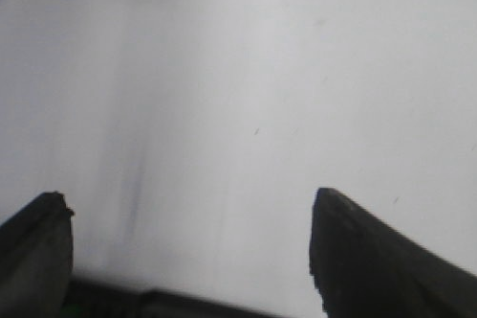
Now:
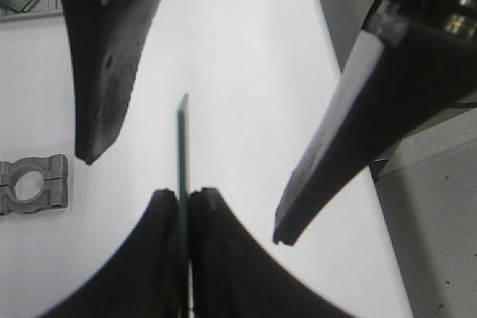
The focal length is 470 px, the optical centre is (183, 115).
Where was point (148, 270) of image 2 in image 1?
on the gripper
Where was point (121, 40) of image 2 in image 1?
out of view
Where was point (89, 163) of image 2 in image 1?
moved
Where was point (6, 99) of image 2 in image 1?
out of view
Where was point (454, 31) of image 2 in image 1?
out of view
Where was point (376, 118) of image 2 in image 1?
moved
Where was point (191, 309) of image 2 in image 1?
on the gripper
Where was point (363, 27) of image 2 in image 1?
out of view
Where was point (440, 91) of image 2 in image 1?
moved
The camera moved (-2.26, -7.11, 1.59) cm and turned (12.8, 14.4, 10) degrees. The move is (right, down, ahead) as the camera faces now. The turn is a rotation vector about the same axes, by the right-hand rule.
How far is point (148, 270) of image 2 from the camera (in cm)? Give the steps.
Match in image 1: it moves with the camera, so can't triangulate
Estimated depth ≈ 7.5 cm
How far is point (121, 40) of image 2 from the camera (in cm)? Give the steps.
Match in image 1: out of view, so can't triangulate
Estimated depth ≈ 13.1 cm
